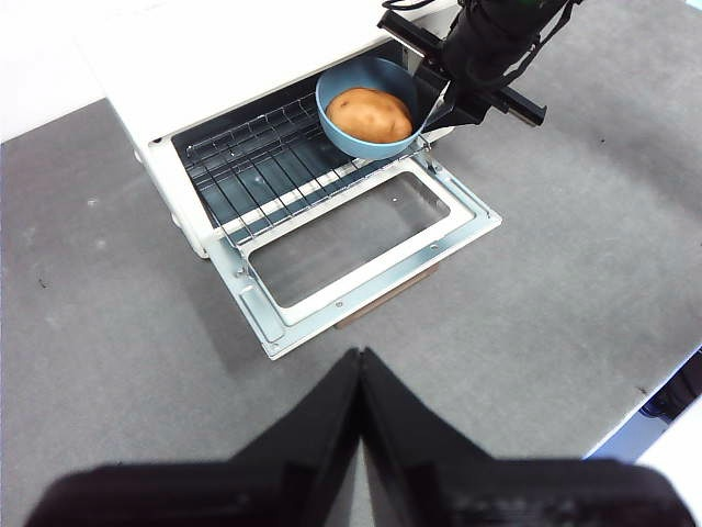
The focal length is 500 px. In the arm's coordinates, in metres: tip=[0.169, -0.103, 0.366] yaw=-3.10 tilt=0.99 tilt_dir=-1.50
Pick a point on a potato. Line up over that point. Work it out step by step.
Potato: pixel (371, 115)
Going straight down, the gripper lands: below the image
Error right in the image ≈ 0.001 m
Error up in the image ≈ 0.370 m
Image right, in the arm's axes = (cos(yaw), sin(yaw)) = (cos(-3.10), sin(-3.10)) = (-0.999, -0.042)
Image up, in the arm's axes = (-sin(yaw), cos(yaw)) = (0.042, -0.999)
Move = error right * image right + error up * image up = 0.001 * (-0.999, -0.042) + 0.370 * (0.042, -0.999) = (0.015, -0.370) m
New position = tip + move = (0.169, -0.103) + (0.015, -0.370) = (0.184, -0.473) m
Distance to move = sqrt(0.015^2 + (-0.370)^2) = 0.370 m
Lined up to begin with (within 0.02 m)? 0.370 >= 0.02, so no
